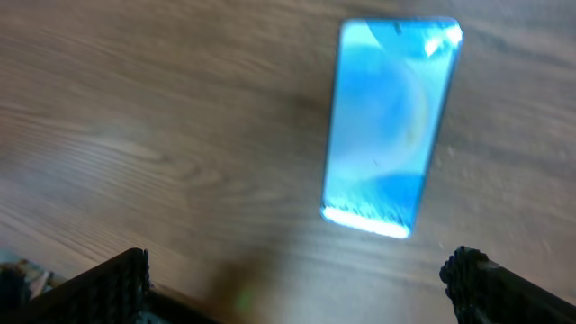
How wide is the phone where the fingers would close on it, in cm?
Roughly 7.7 cm.
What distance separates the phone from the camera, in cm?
Roughly 21.2 cm.
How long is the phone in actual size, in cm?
Roughly 16.4 cm.
